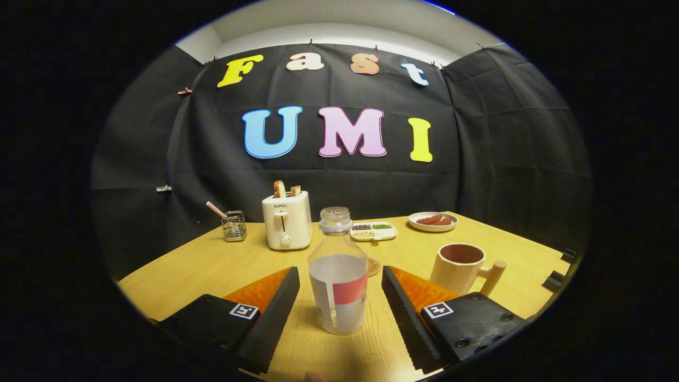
Seen from the camera, the spot at (455, 148) lies at a depth of 0.951 m.
As the crow flies, the spot at (426, 117) to the desk at (223, 265) is 1.238 m.
The camera is separated from the desk at (223, 265) by 0.322 m.
In this photo, of the spot at (271, 241) and the upright bottle at (338, 275), the more distant one is the spot at (271, 241).
Out of the spot at (426, 117) and the spot at (449, 252), the one further from the camera is the spot at (426, 117).
The distance from the camera to the spot at (340, 273) is 0.140 m.
Weighing the spot at (226, 226) against the spot at (431, 297) for camera distance, the nearer is the spot at (431, 297).
The upright bottle at (338, 275) and the spot at (449, 252) are 0.221 m apart.
